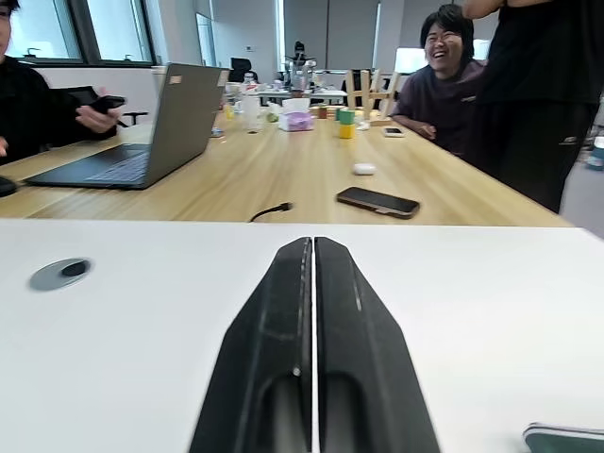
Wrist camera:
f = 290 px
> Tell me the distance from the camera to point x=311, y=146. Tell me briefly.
The distance from the camera to point x=311, y=146 is 0.955 meters.
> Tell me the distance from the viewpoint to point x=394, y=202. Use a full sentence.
The estimated depth of point x=394, y=202 from the camera is 0.507 meters.
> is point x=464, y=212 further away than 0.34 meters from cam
Yes
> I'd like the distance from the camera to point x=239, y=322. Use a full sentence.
From where the picture was taken, point x=239, y=322 is about 0.065 meters away.
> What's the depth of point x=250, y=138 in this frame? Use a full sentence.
The distance between the camera and point x=250, y=138 comes out to 1.034 meters.
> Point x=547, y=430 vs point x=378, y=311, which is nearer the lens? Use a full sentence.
The nearer to the camera, of point x=547, y=430 and point x=378, y=311, is point x=378, y=311.
